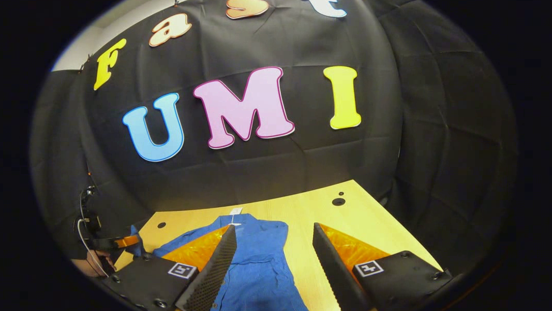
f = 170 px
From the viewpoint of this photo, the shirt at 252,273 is 338 mm away.
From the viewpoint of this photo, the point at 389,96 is 617 mm away.
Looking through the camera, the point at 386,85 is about 596 mm away.
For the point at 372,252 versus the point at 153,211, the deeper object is the point at 153,211.
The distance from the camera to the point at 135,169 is 625 mm.
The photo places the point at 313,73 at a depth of 571 mm.
